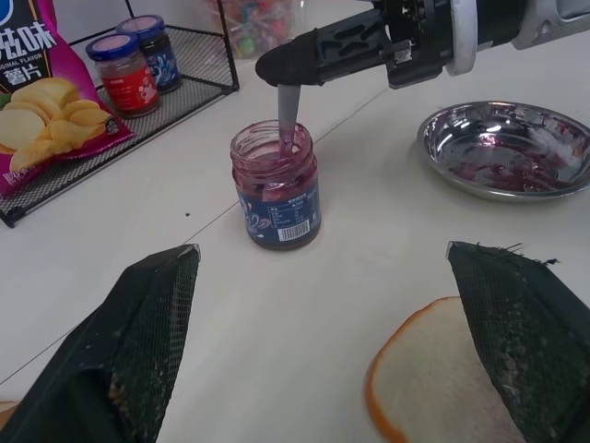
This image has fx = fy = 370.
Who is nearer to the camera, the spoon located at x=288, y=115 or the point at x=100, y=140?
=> The spoon located at x=288, y=115.
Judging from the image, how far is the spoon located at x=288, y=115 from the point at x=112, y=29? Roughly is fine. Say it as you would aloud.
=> Eighteen inches.
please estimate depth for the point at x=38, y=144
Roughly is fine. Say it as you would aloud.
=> Thirteen inches.
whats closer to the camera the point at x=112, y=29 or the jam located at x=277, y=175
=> The jam located at x=277, y=175.
